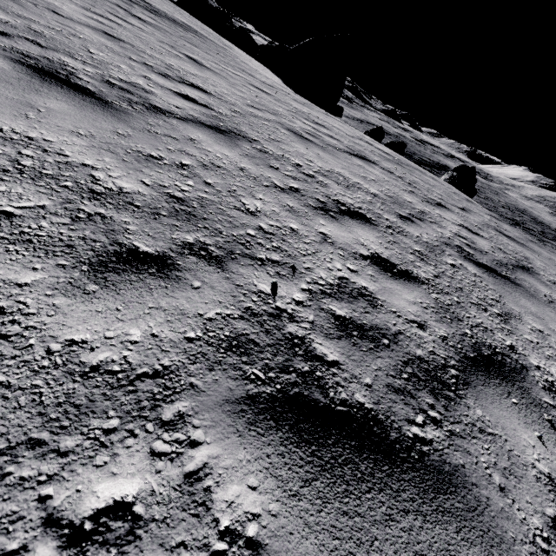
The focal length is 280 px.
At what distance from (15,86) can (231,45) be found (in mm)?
24493

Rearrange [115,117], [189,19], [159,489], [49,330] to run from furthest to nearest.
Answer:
[189,19] > [115,117] > [49,330] > [159,489]

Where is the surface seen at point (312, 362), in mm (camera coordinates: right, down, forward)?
(188, 463, 1521)

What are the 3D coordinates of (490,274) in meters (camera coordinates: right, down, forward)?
(3.07, -0.04, 4.02)

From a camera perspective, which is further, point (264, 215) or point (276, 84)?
point (276, 84)

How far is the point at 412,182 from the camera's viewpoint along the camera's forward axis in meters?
7.16

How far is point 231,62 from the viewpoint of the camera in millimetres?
11203

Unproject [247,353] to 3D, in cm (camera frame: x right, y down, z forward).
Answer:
(-15, 38, 139)

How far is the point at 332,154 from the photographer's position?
18.9 ft

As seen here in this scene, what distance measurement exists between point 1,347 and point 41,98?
2.62 m

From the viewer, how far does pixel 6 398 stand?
35.2 inches

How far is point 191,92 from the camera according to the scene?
4828 millimetres

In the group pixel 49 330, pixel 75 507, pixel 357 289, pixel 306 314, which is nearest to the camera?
pixel 75 507

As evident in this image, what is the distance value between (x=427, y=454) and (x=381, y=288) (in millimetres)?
1325

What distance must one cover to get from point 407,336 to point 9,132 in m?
3.17

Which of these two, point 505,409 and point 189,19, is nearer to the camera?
point 505,409

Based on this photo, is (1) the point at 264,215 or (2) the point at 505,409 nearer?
(2) the point at 505,409

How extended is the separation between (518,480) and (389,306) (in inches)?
48.2

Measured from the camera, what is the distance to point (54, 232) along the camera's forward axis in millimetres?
1454

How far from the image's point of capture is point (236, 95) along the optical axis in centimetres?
623

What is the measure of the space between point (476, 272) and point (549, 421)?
90.8 inches

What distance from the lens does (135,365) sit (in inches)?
44.5

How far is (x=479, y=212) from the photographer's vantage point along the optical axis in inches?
318
